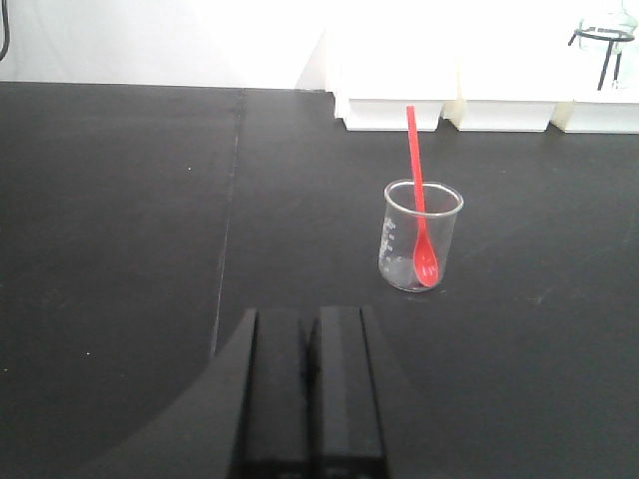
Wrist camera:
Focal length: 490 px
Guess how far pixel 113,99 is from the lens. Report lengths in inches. approximately 29.8 in
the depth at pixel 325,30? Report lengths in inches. approximately 32.1 in
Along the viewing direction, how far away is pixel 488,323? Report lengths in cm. approximately 35.5 cm
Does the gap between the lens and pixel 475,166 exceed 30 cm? yes
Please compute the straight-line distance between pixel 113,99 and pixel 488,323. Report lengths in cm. approximately 64.0 cm
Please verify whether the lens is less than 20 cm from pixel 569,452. no
